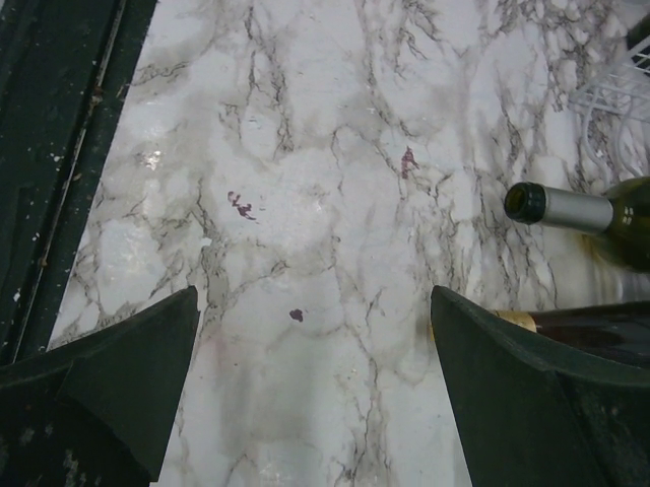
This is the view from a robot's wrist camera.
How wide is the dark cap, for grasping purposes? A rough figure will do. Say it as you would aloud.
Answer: Three centimetres.
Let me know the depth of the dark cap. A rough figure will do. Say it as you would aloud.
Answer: Twenty-seven centimetres.
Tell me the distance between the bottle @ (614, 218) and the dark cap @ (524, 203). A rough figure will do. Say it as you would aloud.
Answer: Seven centimetres.
